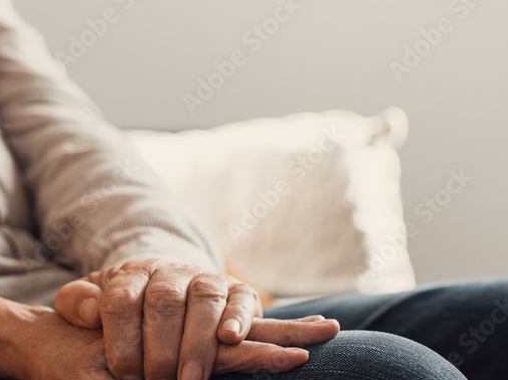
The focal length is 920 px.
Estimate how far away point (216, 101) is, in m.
1.03
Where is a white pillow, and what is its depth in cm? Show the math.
Pixel: (297, 198)
Edge pixels: (128, 134), (405, 232)
Size in the image = √((405 − 128)² + (232 − 134)²) = 294 px
Real size ≈ 25.0 cm
Depth = focal length × real size ÷ size in the image = 920 × 25.0 ÷ 294 = 78.2 cm
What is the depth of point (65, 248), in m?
0.58
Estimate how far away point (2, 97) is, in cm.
66.1
